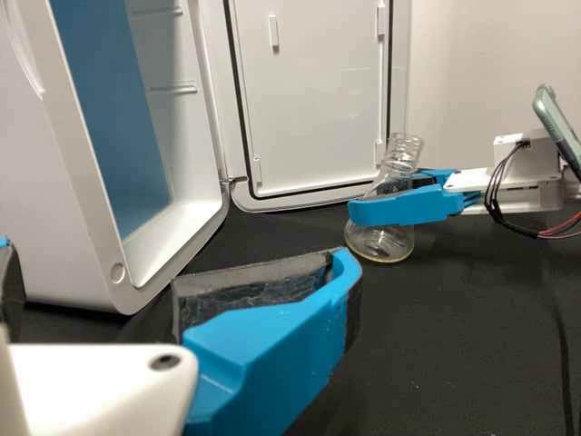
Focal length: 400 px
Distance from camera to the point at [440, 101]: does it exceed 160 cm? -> no
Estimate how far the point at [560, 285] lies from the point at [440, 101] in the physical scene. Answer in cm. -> 36.2 cm
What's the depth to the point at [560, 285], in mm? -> 394 mm
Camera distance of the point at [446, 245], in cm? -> 47.7 cm
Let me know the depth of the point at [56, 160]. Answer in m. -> 0.313 m
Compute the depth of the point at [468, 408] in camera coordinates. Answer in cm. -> 28.3 cm
